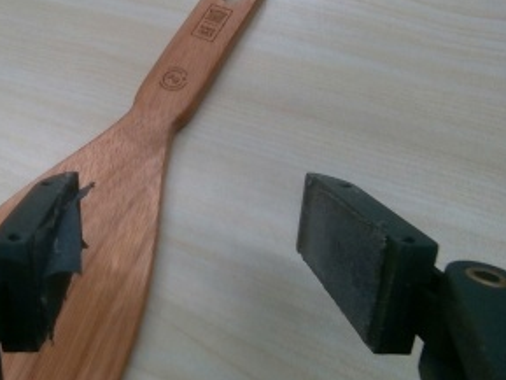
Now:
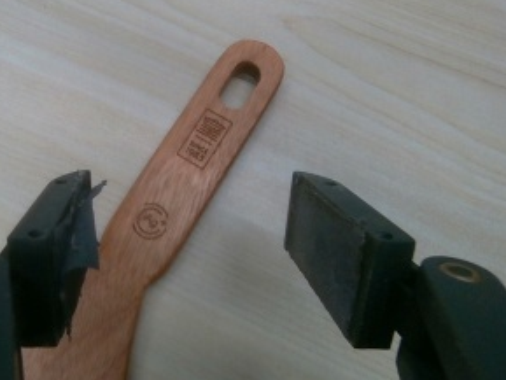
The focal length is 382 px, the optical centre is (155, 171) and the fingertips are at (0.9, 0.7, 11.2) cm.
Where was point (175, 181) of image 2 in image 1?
[191, 51]
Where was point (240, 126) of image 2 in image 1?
[239, 12]
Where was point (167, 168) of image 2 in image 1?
[184, 44]
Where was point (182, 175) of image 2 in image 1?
[196, 47]
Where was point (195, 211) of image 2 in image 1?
[208, 69]
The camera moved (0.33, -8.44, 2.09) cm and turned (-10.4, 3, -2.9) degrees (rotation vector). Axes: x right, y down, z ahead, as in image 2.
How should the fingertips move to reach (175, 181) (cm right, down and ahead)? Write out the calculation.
In image 1: (191, 51)
Lens distortion: small
Corrected for the turn = (191, 51) rotated by (10.4, -3, 2.9) degrees = (181, -28)
Disparity in y = -28 - 181 = -209 px
Pixels from centre = -28 - 171 = -199 px
Depth = (focal length × move down - pixels from centre × move ahead) / disparity = (382 × (-8.44) - (-199) × 2.09) / (-209) = (-3224.08 - (-415.91)) / (-209) = -2808.17 / (-209) = 13.4 cm
Right of the camera = (x - centre x) × depth / focal length = (175 - 155) × 13.4 / 382 = 0.7 cm
Down from the camera = (y - centre y) × depth / focal length = (181 - 171) × 13.4 / 382 = 0.4 cm
Offset = (right, down, depth) - fingertips = (0.7, 0.4, 13.4) - (0.9, 0.7, 11.2) = (-0.2, -0.3, 2.2) cm
If I closed now, would that point be between the fingertips? no
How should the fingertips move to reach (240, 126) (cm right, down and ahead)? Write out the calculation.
In image 1: (239, 12)
Lens distortion: small
Corrected for the turn = (239, 12) rotated by (10.4, -3, 2.9) degrees = (236, -70)
Disparity in y = -70 - 126 = -196 px
Pixels from centre = -70 - 171 = -241 px
Depth = (focal length × move down - pixels from centre × move ahead) / disparity = (382 × (-8.44) - (-241) × 2.09) / (-196) = (-3224.08 - (-503.69)) / (-196) = -2720.39 / (-196) = 13.9 cm
Right of the camera = (x - centre x) × depth / focal length = (240 - 155) × 13.9 / 382 = 3.1 cm
Down from the camera = (y - centre y) × depth / focal length = (126 - 171) × 13.9 / 382 = -1.6 cm
Offset = (right, down, depth) - fingertips = (3.1, -1.6, 13.9) - (0.9, 0.7, 11.2) = (2.2, -2.3, 2.7) cm
If I closed now, would that point be between the fingertips? no
